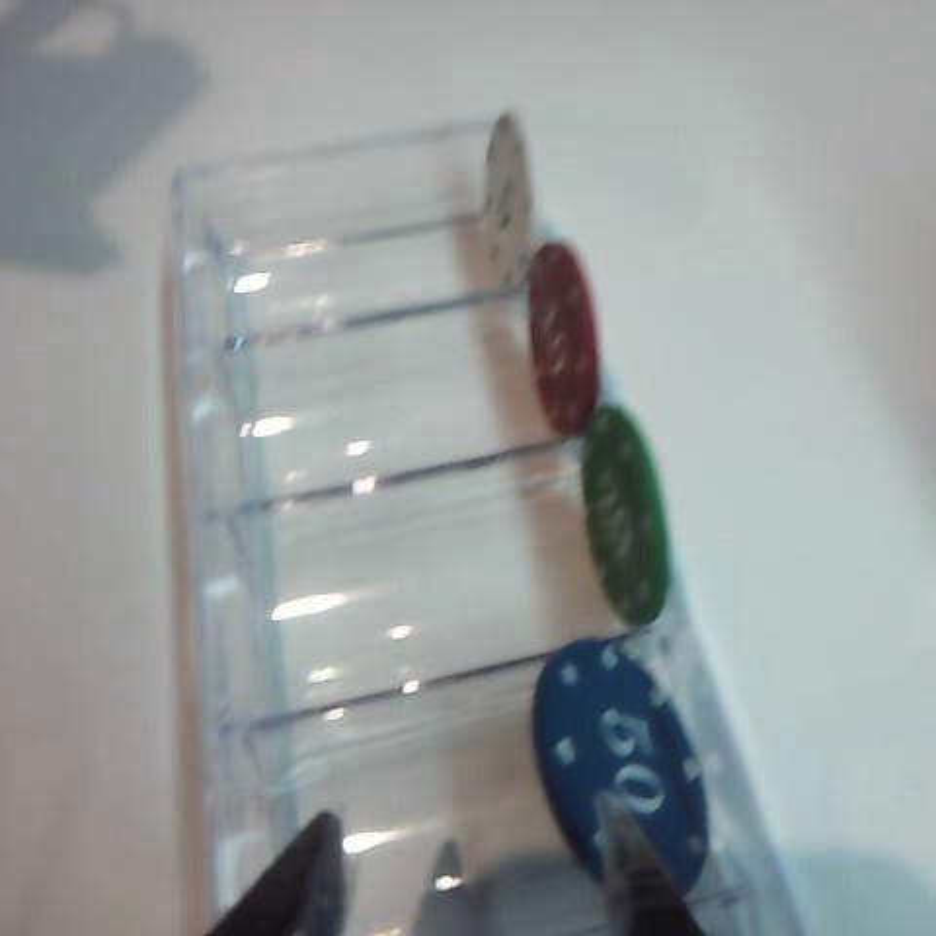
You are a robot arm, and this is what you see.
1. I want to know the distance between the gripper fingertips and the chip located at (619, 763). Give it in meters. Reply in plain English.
The Euclidean distance from the gripper fingertips to the chip located at (619, 763) is 0.030 m.
